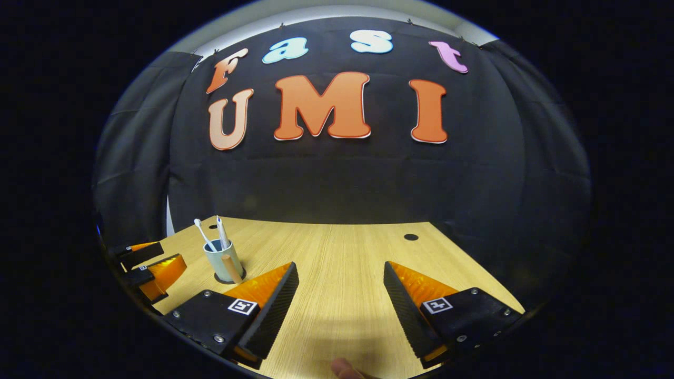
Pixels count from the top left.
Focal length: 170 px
How far away does point (390, 223) sit from the point where this was shot? Roughly is fine. -> Close to 64 cm.
how far away is point (258, 279) from the camera in this shot
Roughly is fine. -> I'd estimate 10 cm.
Is it point (335, 284) or point (453, 256) that's closer to the camera? -> It's point (335, 284).
